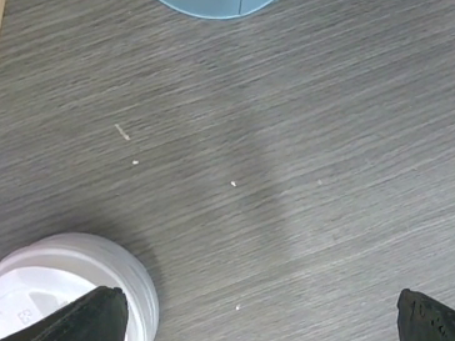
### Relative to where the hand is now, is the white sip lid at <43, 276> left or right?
left

